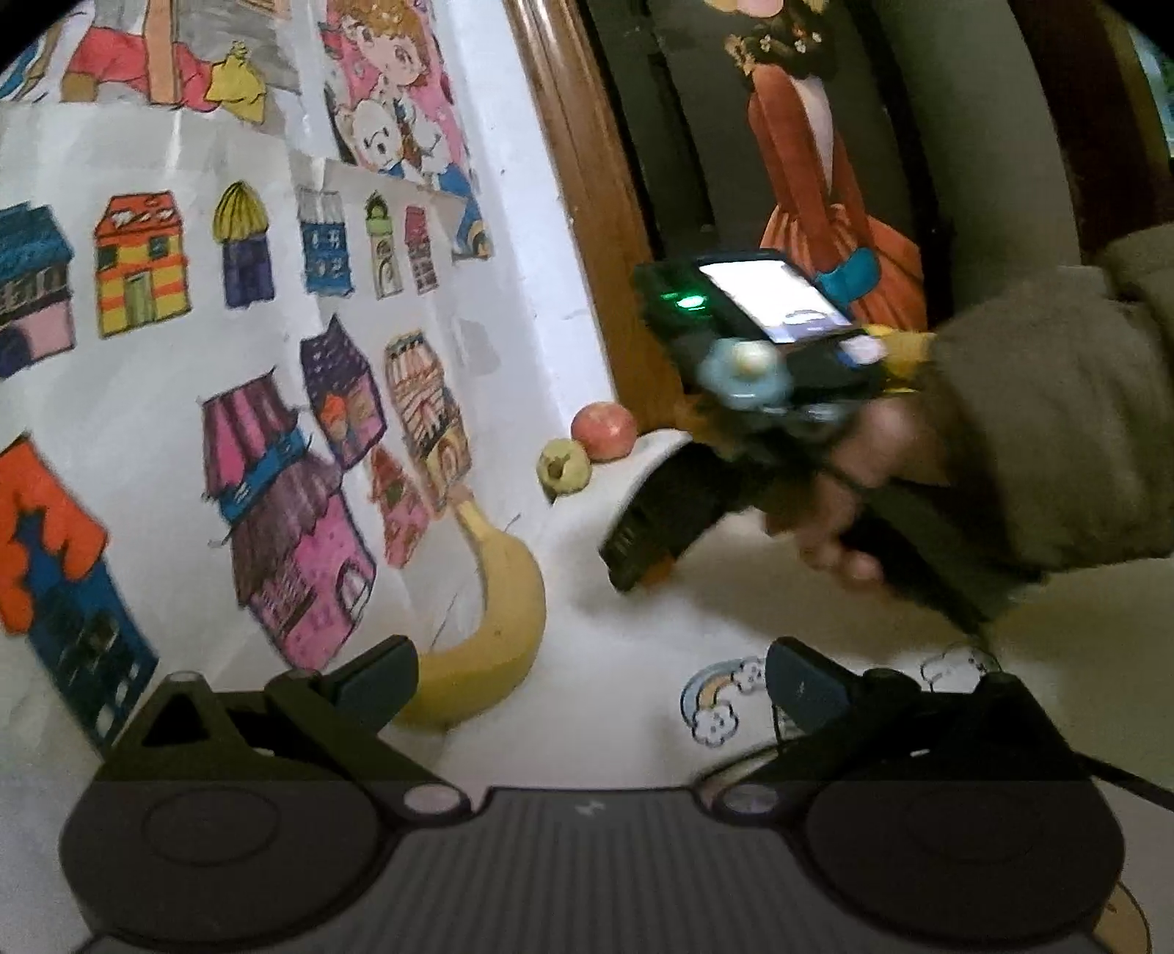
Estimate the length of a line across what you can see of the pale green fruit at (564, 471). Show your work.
Real size ~ 5.4 cm
Edges: (549, 441), (575, 493)
Apparent size = sqrt((575 - 549)**2 + (493 - 441)**2) = 58 px
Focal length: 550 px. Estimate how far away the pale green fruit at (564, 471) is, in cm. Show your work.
Distance from the camera = focal length * real size / apparent size = 550 * 5.4 / 58 = 51.2 cm
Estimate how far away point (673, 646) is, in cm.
27.5
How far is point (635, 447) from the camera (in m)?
0.58
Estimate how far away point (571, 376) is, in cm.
60.7
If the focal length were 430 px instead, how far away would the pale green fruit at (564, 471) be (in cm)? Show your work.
Distance from the camera = focal length * real size / apparent size = 430 * 5.4 / 58 = 40.0 cm
